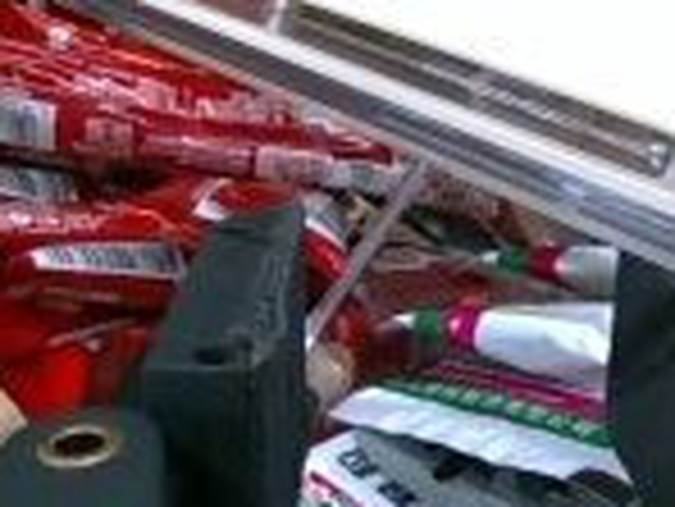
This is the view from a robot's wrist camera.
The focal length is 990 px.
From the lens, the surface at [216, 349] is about 8 centimeters away.
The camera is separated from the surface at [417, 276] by 20 centimeters.
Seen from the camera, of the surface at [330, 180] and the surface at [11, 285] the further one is the surface at [330, 180].
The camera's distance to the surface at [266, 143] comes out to 22 centimeters.
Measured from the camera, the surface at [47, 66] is 23 centimeters away.
